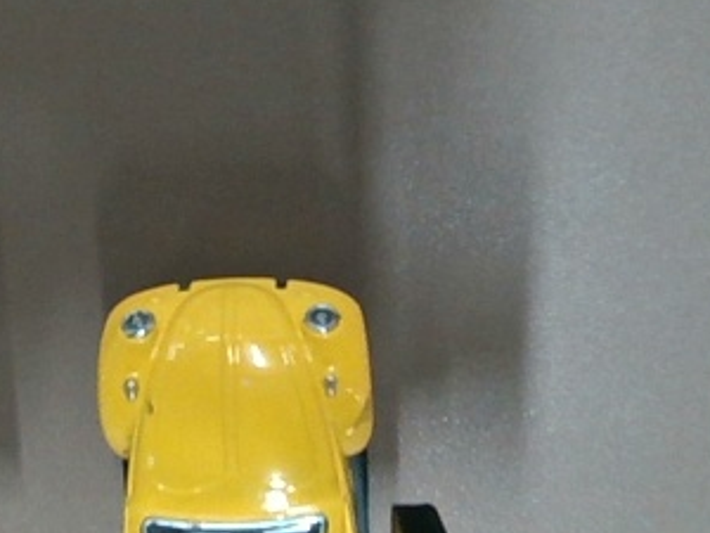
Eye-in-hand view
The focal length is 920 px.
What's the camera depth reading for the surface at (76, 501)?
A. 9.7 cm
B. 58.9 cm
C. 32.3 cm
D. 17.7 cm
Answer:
D.
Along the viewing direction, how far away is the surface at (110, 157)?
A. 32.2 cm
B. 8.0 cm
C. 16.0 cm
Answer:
C.
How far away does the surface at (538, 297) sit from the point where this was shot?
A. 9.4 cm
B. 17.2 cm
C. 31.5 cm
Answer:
B.
